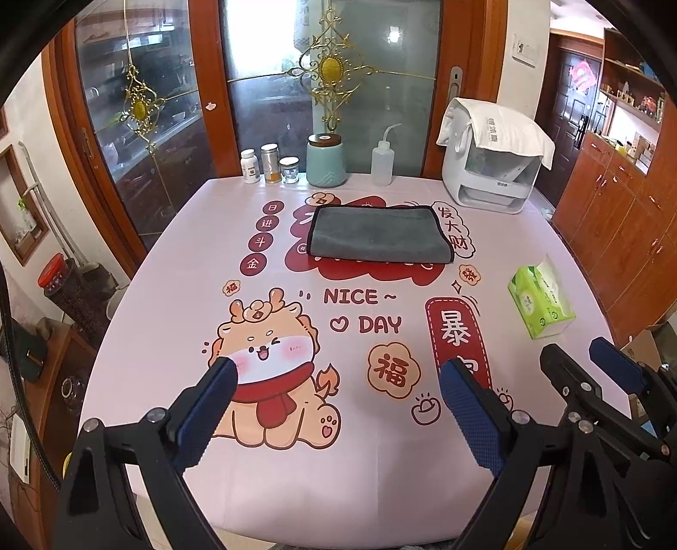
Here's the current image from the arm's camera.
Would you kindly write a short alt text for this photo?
Black robot arms reach over a pink table covering printed with a cheerful cartoon creature in a red scarf.
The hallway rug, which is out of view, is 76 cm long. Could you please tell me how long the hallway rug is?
76 cm
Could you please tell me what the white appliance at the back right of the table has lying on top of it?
A pale cloth with some printing is draped over the top of the white appliance.
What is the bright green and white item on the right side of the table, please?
It looks like a soft pack of tissues.
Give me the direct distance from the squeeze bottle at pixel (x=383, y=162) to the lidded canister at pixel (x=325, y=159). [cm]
15.9
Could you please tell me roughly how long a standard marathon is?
About 42.2 kilometres
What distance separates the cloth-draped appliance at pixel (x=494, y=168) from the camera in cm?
57.7
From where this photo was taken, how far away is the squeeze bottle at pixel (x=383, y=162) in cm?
67.2
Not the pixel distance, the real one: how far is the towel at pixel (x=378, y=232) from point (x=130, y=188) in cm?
108.4
